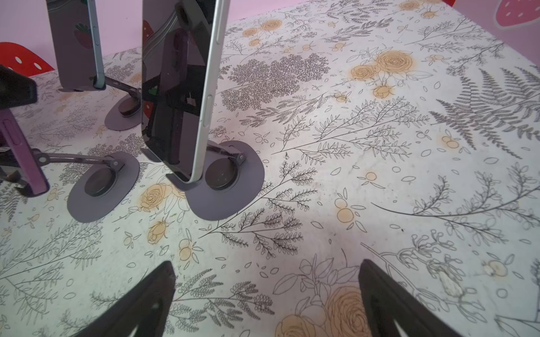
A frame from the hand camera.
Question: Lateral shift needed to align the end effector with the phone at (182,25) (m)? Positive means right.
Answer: -0.042

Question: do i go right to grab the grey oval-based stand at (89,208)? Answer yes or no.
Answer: No.

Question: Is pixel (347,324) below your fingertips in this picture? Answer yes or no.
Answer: Yes.

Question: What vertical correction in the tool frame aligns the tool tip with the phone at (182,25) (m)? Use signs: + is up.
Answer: 0.103

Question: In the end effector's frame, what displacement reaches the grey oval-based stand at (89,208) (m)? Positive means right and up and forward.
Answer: (-0.194, -0.049, 0.106)

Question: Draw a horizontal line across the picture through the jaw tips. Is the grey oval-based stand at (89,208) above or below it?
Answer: Above.

